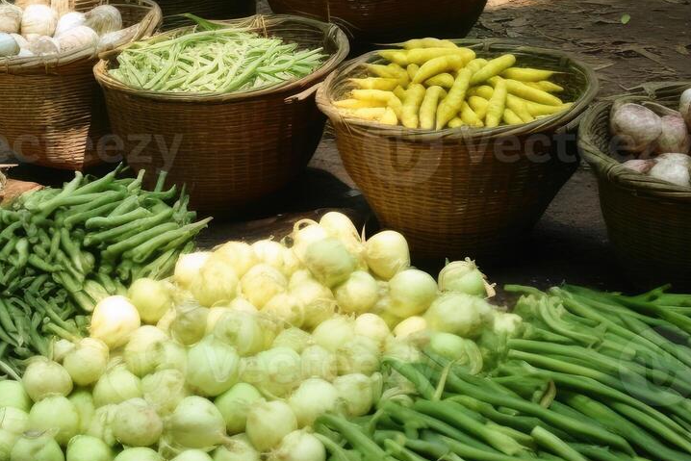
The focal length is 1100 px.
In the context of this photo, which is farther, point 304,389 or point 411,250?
point 411,250

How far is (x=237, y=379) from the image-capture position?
2951mm

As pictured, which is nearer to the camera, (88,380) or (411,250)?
(88,380)

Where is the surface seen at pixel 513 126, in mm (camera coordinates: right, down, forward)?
(548, -345, 3720)

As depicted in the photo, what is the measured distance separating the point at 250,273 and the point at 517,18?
4.29 m

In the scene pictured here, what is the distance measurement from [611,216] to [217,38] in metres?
1.86

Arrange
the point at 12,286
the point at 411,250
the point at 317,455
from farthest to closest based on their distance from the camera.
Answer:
1. the point at 411,250
2. the point at 12,286
3. the point at 317,455

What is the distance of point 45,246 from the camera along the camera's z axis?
3.51 meters

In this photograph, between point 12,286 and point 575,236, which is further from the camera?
point 575,236

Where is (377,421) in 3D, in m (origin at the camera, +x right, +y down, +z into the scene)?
(0.07, 0.47, 2.76)

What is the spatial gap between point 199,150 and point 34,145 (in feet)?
3.23

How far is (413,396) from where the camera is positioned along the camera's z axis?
9.40 feet

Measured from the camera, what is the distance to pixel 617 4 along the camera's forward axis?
7342mm

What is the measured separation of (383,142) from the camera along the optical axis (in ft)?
12.5

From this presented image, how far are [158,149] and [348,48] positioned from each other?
0.88m

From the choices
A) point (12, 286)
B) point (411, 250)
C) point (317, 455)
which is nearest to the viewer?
point (317, 455)

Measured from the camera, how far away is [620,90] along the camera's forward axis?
5.59 m

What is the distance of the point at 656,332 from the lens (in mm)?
3039

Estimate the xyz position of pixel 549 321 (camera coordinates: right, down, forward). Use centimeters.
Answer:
(53, 24, 301)

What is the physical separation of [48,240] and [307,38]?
1.78 metres

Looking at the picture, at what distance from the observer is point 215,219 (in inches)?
179

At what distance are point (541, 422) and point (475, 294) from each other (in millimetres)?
675

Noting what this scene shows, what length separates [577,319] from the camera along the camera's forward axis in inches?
121
